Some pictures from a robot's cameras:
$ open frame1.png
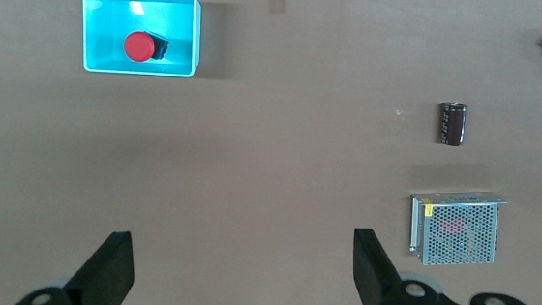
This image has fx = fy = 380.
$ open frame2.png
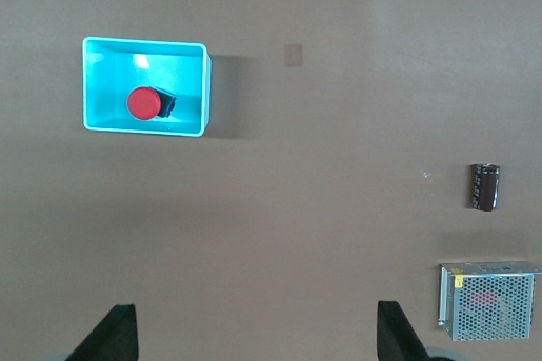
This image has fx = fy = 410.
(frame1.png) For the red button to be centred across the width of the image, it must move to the right.
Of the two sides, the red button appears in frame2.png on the left.
